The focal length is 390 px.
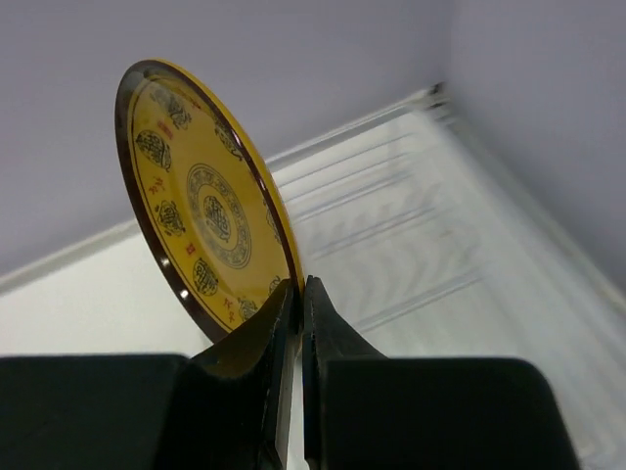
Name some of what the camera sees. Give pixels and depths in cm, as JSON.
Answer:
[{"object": "plate", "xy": [201, 206], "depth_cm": 19.5}]

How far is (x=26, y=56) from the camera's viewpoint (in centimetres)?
36.6

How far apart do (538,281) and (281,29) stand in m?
0.41

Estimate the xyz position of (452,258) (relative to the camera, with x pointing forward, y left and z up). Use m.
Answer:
(0.471, -0.168, -0.026)

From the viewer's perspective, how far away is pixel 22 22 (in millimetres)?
344

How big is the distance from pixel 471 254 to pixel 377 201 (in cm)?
14.1

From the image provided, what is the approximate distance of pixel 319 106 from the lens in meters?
0.56

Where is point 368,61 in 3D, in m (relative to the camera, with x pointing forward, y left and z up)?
(0.528, -0.073, 0.242)

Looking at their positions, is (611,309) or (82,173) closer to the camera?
(611,309)

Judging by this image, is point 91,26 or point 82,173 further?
point 82,173

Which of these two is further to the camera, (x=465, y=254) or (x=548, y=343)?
(x=465, y=254)

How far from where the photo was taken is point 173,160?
0.19 meters

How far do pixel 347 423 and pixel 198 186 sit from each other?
0.17 metres

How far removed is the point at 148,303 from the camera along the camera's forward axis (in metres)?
0.51

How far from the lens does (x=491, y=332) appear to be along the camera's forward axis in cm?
42.1

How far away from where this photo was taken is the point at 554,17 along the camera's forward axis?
1.264 ft

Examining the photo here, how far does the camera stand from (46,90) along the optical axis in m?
0.40

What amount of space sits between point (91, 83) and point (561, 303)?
566 mm
